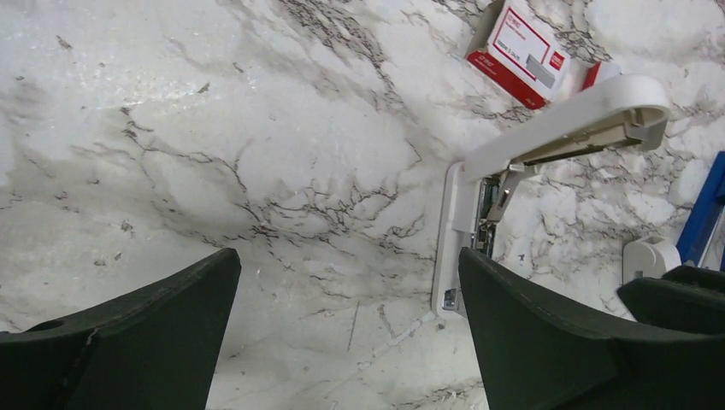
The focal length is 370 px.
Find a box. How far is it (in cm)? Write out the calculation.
Pixel: (520, 55)
Edges: (496, 82), (537, 30)
Size in the image = sqrt((537 - 496)^2 + (82 - 30)^2) = 66 px
Real size: about 4.1 cm
Depth = focal length * real size / size in the image = 370 * 4.1 / 66 = 23.0 cm
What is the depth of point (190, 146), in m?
0.179
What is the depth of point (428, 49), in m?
0.225
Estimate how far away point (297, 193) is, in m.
0.204
